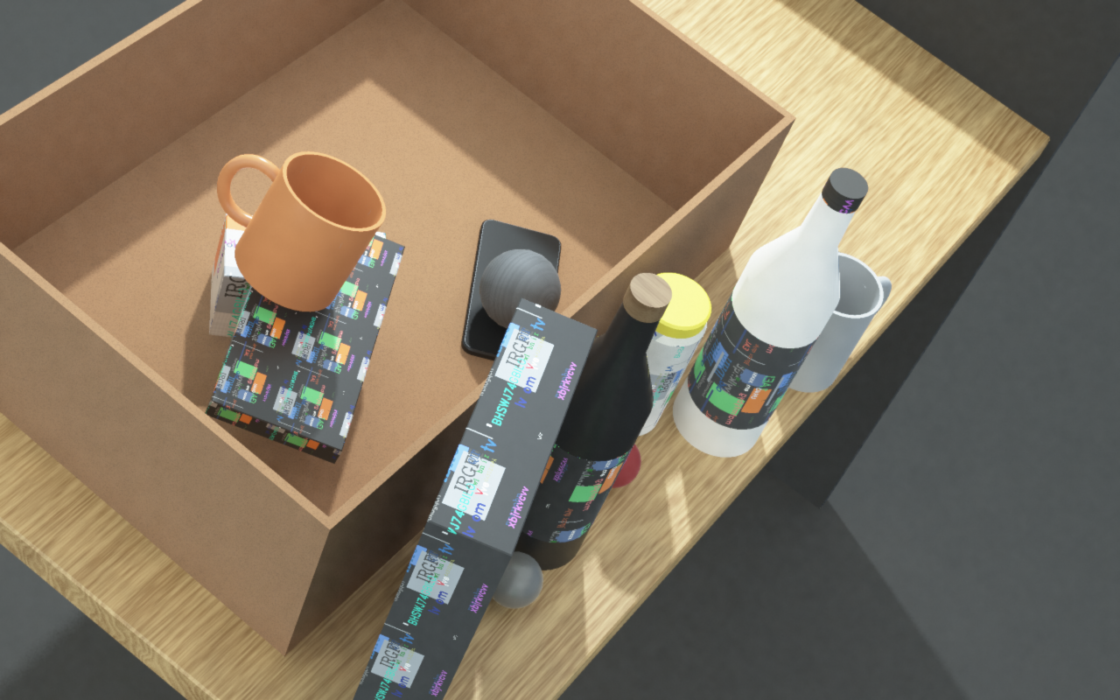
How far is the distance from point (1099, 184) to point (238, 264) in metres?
1.863

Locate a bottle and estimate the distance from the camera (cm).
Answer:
(768, 326), 170.5 cm

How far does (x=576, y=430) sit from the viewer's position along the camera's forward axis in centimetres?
157.9

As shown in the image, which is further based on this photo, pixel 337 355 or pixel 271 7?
pixel 271 7

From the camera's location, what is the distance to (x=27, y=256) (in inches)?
69.23

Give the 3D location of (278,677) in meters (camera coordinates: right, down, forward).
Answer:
(-0.202, 0.235, 1.596)

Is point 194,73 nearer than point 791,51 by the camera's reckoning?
Yes

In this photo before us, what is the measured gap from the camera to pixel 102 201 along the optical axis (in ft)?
5.949

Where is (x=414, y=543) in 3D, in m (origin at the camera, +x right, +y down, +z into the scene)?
(-0.111, 0.148, 1.698)

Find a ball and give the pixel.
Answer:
[517,283]

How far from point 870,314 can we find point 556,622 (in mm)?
377

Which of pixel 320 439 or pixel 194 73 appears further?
pixel 194 73

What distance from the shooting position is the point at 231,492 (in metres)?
1.529

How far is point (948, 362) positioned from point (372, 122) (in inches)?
46.50

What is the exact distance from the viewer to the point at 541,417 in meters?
1.398

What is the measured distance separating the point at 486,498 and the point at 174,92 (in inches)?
24.19

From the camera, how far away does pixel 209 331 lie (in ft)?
5.775

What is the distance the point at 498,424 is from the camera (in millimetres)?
1386

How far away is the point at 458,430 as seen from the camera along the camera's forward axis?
62.84 inches
